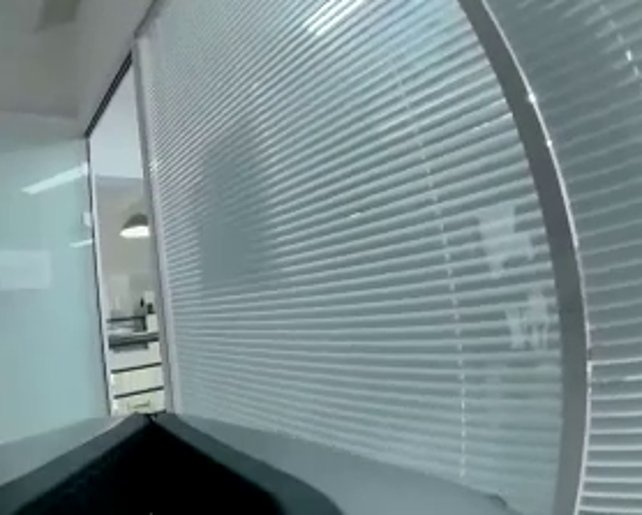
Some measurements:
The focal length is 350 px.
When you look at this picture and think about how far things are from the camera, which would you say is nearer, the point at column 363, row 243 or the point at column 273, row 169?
The point at column 363, row 243 is nearer.
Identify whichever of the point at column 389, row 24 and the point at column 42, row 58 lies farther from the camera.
The point at column 42, row 58 is the farther one.
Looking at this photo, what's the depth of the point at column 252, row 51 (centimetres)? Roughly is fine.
Estimated at 71 cm.
